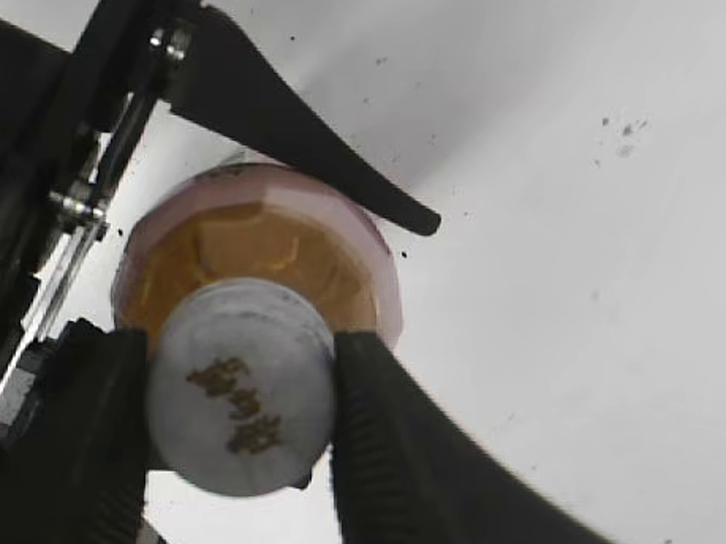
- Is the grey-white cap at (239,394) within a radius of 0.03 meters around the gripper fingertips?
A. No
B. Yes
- B. Yes
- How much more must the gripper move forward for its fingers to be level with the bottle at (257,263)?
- 29 millimeters
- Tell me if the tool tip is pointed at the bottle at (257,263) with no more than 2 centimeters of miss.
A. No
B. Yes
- B. Yes
